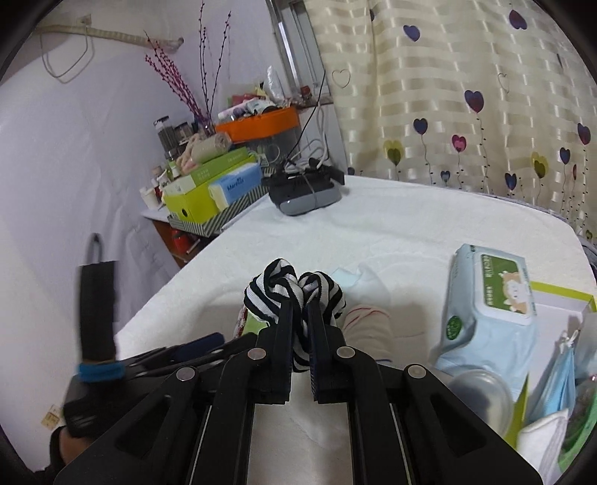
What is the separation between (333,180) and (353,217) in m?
0.103

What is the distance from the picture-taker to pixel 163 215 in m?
0.774

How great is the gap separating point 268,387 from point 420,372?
2.09 inches

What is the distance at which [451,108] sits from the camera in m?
0.416

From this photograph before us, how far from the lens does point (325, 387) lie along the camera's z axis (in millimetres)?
65

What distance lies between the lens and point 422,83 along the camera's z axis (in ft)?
1.323

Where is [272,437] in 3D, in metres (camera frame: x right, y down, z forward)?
(-0.022, 0.169, 0.157)

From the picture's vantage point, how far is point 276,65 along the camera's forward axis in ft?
2.093

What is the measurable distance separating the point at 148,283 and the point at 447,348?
124.8 cm

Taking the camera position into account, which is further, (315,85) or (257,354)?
(315,85)

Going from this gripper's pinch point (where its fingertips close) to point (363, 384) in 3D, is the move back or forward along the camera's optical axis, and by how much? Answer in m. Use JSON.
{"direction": "back", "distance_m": 0.069}

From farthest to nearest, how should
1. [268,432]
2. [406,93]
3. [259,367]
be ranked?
[406,93] > [268,432] > [259,367]

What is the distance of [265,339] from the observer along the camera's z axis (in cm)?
8.9

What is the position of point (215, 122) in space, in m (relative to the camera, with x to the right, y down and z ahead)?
(-0.313, -0.492, 0.750)

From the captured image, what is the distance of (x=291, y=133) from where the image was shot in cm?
76.7

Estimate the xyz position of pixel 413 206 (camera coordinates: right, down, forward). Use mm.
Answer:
(220, -83, 389)

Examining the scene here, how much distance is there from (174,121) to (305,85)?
0.668 metres

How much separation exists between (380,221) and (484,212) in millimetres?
217

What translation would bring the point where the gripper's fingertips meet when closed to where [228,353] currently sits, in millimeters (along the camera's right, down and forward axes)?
(-52, 39, 22)

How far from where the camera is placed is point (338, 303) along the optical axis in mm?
128

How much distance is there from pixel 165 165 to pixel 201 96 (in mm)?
372

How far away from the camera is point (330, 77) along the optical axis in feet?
1.476

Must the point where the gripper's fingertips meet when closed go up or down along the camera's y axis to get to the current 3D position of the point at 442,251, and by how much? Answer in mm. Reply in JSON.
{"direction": "up", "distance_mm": 34}

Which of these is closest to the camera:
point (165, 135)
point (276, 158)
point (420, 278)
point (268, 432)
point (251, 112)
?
point (268, 432)

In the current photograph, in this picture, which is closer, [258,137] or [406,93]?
[406,93]

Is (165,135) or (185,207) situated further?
(165,135)

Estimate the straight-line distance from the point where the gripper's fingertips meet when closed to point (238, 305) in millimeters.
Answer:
194
